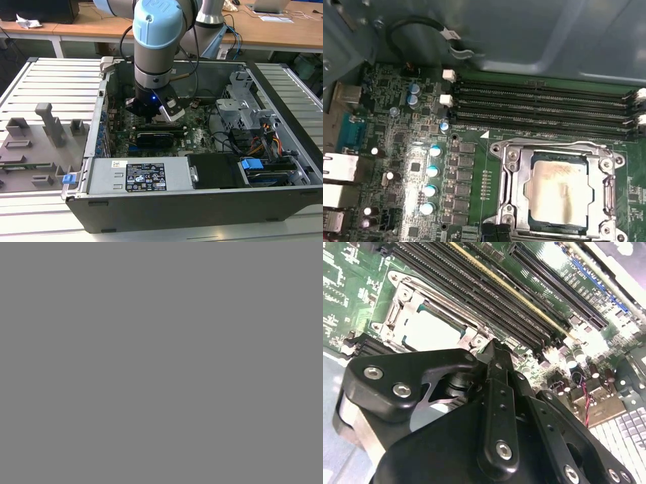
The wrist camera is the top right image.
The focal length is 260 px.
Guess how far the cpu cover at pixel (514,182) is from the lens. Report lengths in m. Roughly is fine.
0.18 meters
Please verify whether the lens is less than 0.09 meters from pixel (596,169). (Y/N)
N
